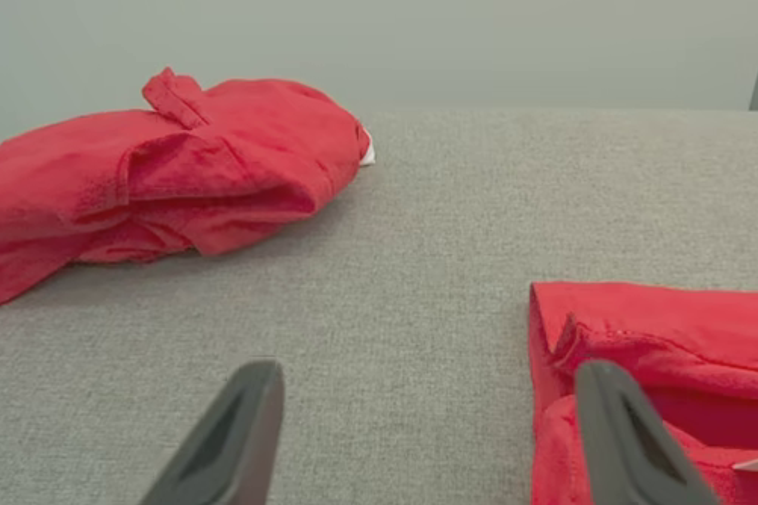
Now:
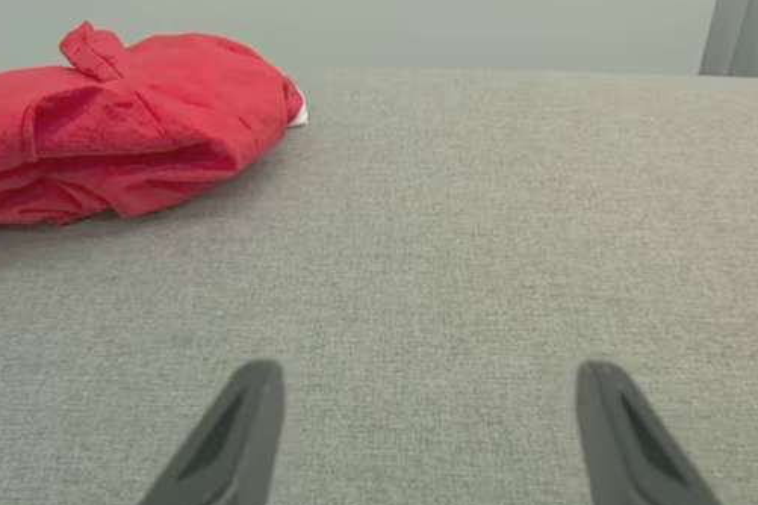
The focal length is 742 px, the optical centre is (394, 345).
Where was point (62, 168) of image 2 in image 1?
[151, 210]
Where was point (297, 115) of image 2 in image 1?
[364, 155]
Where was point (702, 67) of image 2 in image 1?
[754, 96]
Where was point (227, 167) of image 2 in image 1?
[305, 208]
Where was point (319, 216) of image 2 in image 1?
[392, 256]
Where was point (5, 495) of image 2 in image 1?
out of view
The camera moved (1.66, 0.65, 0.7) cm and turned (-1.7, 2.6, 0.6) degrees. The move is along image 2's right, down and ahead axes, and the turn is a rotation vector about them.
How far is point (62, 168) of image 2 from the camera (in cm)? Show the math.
Match in image 1: (151, 210)
Lens distortion: small
Corrected for the turn = (151, 210) rotated by (1.7, -2.6, -0.6) degrees = (110, 188)
Parallax in x = 110 − 62 = 48 px
Pixels from centre = 110 − 394 = -284 px
Depth = (focal length × move right − pixels from centre × move ahead) ÷ parallax = (742 × 1.66 − (-284) × 0.7) ÷ 48 = (1231.72 − (-198.8)) ÷ 48 = 1430.52 ÷ 48 = 29.8 cm
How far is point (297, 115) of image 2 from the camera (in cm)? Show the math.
Match in image 1: (364, 155)
Lens distortion: small
Corrected for the turn = (364, 155) rotated by (1.7, -2.6, -0.6) degrees = (328, 131)
Parallax in x = 328 − 297 = 31 px
Pixels from centre = 328 − 394 = -66 px
Depth = (focal length × move right − pixels from centre × move ahead) ÷ parallax = (742 × 1.66 − (-66) × 0.7) ÷ 31 = (1231.72 − (-46.2)) ÷ 31 = 1277.92 ÷ 31 = 41.2 cm
